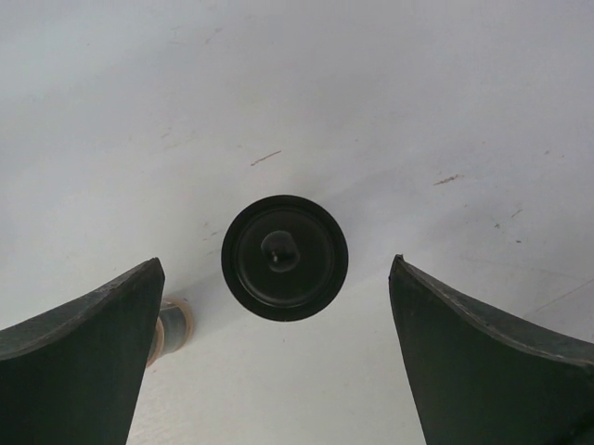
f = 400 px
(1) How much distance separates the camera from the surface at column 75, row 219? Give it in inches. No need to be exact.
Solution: It's 12 in away.
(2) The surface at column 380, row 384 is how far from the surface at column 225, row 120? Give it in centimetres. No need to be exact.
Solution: About 23 cm apart.
